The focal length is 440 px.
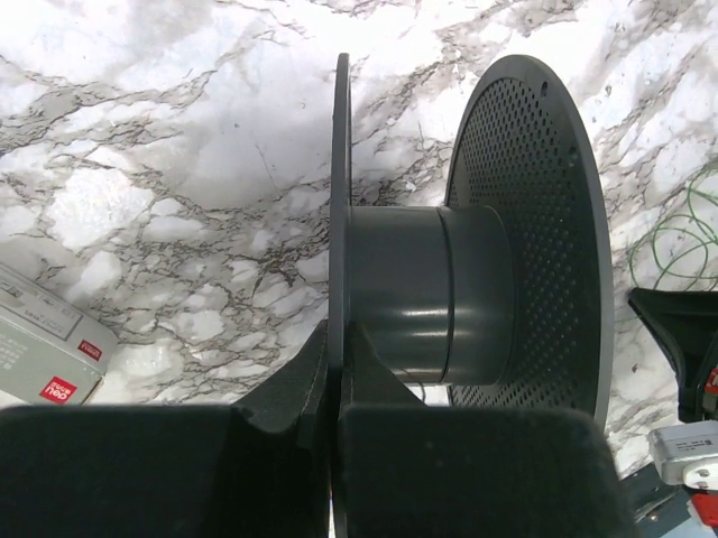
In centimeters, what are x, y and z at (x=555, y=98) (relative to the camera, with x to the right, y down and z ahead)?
(6.1, -5.5, 13.7)

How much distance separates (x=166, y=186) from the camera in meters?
0.27

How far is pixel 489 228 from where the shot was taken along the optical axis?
0.18m

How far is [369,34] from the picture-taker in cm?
28.2

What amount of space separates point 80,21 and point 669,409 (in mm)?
625

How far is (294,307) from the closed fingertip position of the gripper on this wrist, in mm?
171

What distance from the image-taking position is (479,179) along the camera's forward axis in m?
0.20

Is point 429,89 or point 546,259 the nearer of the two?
point 546,259

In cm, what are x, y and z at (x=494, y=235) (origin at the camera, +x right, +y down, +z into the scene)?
(5.3, -1.5, 17.6)

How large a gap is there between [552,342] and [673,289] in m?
0.39

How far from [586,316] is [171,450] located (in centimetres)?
12.0

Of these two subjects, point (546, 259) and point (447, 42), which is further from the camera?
point (447, 42)

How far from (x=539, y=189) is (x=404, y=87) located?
0.18 m

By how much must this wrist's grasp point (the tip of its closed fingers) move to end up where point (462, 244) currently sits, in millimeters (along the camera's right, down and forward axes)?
(47, -31, 26)

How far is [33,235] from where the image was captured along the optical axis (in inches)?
9.92

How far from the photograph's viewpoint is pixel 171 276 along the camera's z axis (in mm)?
282

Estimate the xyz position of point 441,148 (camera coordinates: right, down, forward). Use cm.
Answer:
(5.7, -9.1, 31.8)

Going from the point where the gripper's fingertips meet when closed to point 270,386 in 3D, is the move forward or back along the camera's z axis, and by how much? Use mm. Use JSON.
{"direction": "back", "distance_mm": 60}

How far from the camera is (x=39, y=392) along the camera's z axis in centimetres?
22.4

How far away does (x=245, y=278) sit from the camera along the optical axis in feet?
0.98

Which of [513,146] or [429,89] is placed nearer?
[513,146]

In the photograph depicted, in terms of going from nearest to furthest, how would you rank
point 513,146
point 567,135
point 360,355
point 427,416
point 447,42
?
point 427,416
point 360,355
point 567,135
point 513,146
point 447,42

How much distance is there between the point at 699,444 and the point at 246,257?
32.2 cm

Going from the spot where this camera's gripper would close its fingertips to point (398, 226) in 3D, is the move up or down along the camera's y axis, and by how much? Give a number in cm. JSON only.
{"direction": "up", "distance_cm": 3.8}

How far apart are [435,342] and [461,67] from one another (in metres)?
0.22

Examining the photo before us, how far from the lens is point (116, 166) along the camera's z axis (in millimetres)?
256

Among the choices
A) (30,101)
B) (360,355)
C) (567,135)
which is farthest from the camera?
(30,101)
